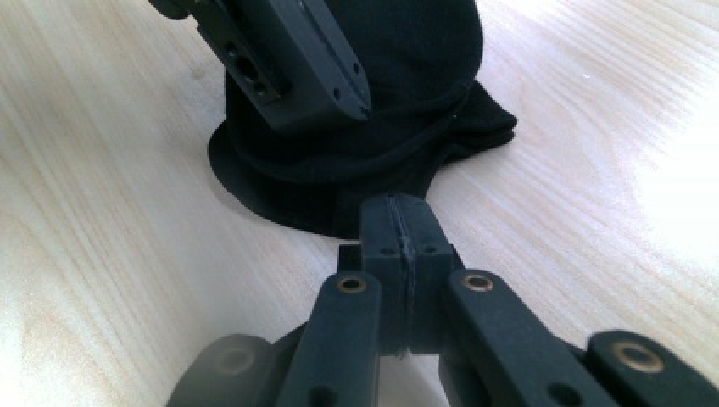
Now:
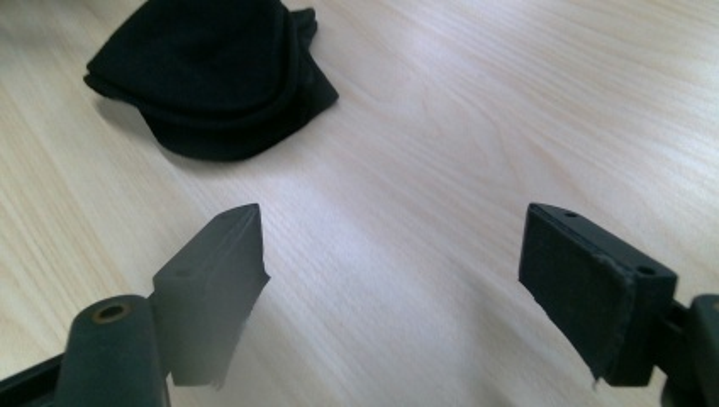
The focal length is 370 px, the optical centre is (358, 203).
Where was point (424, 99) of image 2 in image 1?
[522, 97]
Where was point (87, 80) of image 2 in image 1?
moved
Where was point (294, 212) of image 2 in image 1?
hidden
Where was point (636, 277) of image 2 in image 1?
on the gripper
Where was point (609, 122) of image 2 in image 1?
out of view
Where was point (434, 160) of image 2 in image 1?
[539, 172]
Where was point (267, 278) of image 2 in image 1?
hidden
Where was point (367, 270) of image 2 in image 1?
hidden
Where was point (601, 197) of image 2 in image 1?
out of view
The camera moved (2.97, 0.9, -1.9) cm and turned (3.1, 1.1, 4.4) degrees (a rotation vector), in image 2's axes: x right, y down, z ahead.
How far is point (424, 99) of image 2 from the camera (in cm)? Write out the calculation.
In image 1: (522, 97)
Lens distortion: small
Without the rotation = (522, 97) rotated by (-3.1, -1.1, -4.4) degrees = (504, 107)
Parallax in x = 504 - 424 = 80 px
Pixels from centre = 504 - 358 = 146 px
Depth = (focal length · move right - pixels from centre · move ahead) / parallax = (370 · 2.97 - 146 · (-1.9)) / 80 = (1098.9 - (-277.4)) / 80 = 1376.3 / 80 = 17.2 cm
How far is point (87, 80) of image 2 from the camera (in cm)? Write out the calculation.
In image 1: it moved, so can't triangulate
Depth ≈ 15.7 cm
